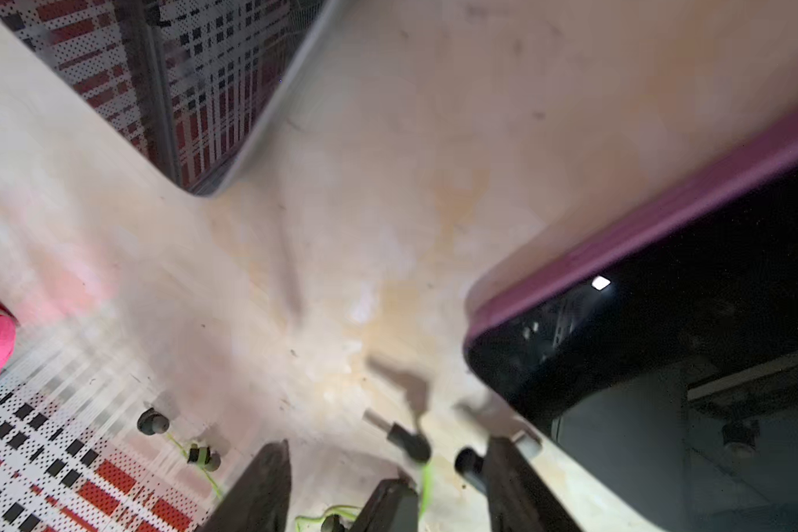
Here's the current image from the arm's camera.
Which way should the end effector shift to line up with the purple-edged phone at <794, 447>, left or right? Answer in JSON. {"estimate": "right"}
